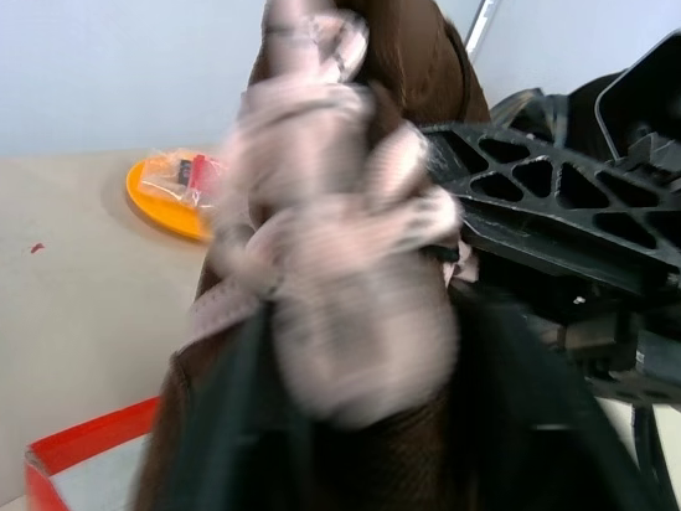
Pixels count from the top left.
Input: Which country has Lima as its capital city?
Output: Peru
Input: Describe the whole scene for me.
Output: A blurred, pale pink patterned fabric item fills the middle of the view, in front of something brown and fuzzy. On the light-coloured surface to the left are an orange plate with a clear plastic packet on it and, lower down, a red-edged box or tray. A black mechanical part with triangular cut-outs is on the right, and the wall behind is pale.
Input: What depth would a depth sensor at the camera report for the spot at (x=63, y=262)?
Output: 41.0 cm
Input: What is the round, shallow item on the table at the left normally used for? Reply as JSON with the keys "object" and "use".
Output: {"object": "plate", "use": "holding or serving food"}
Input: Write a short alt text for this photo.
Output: A blurry pale pink patterned fabric item in front of something brown and fuzzy, with a black lattice-like mechanical part to the right.
